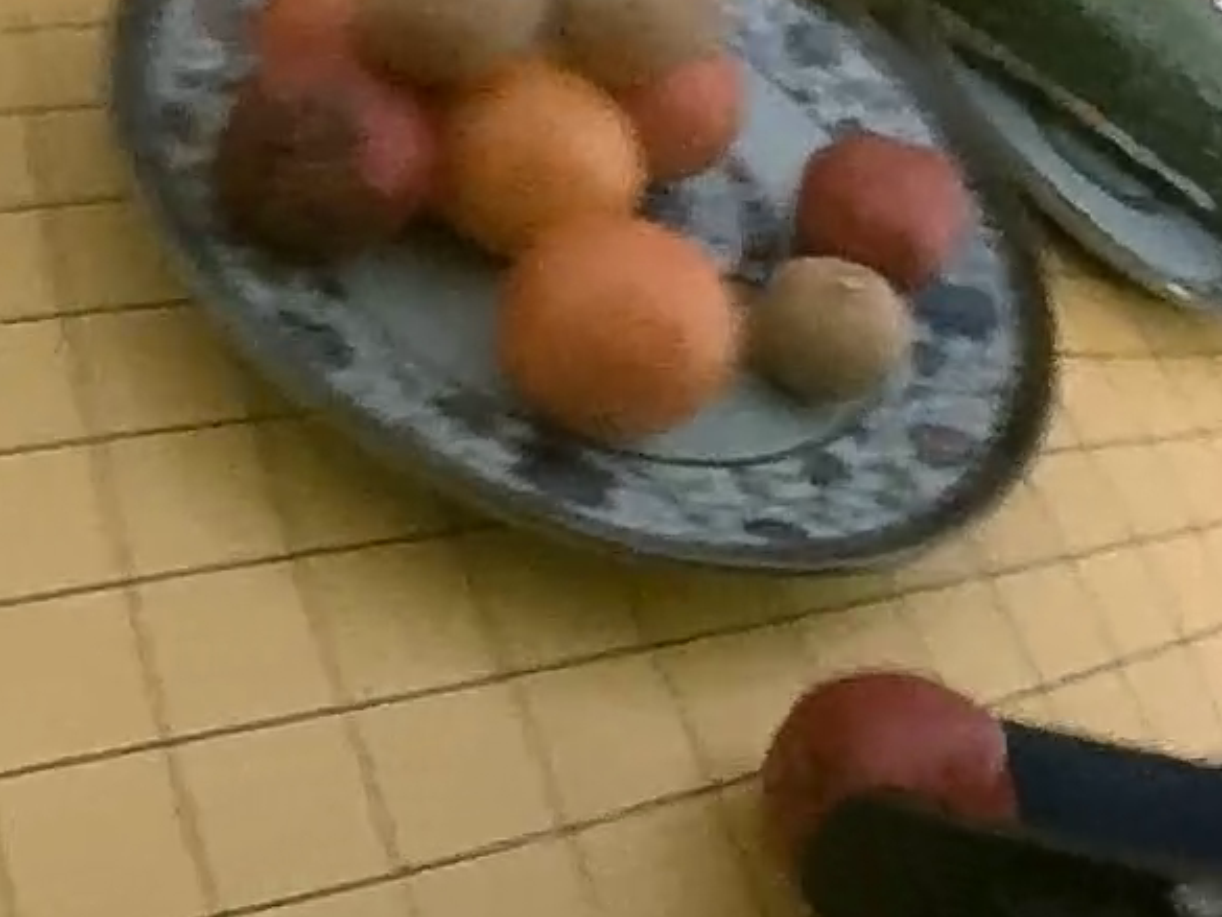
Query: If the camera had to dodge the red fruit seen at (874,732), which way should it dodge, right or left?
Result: left
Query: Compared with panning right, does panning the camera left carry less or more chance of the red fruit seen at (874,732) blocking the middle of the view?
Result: less
